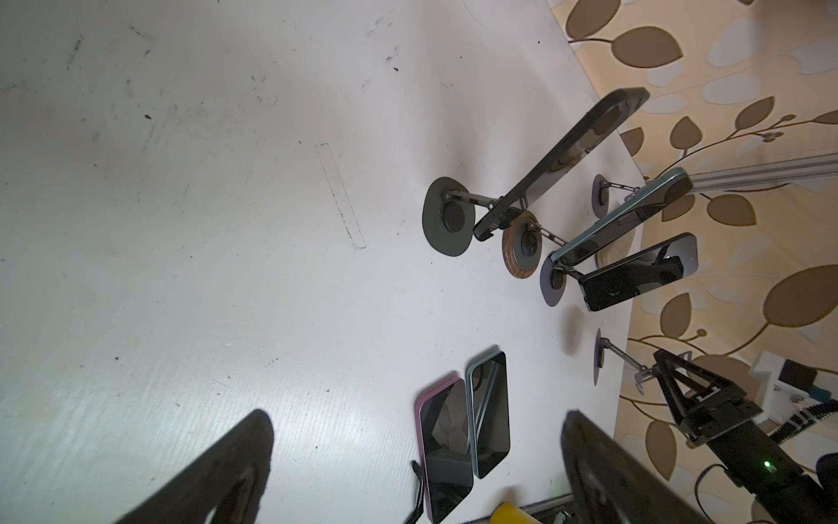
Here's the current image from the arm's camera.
- In this wrist-cam shot, is the phone stand at column 449, row 226 right of the fingers?
(A) No
(B) Yes
- (B)
- In this wrist-cam shot, is the purple phone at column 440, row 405 right of the fingers?
(A) Yes
(B) No
- (A)
- How far from the camera would you say the purple phone is?
(A) 323 millimetres
(B) 82 millimetres
(C) 41 millimetres
(D) 163 millimetres
- (A)
